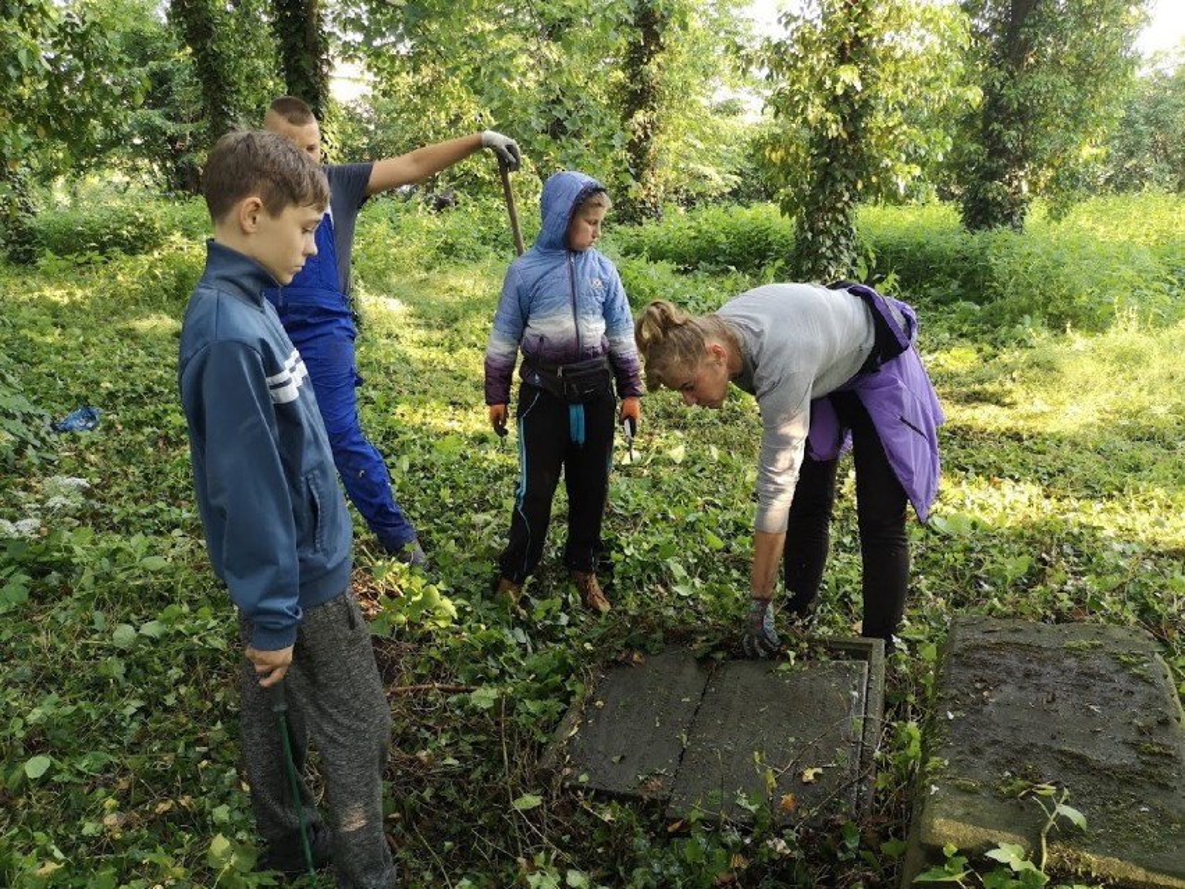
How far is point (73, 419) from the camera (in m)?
5.590
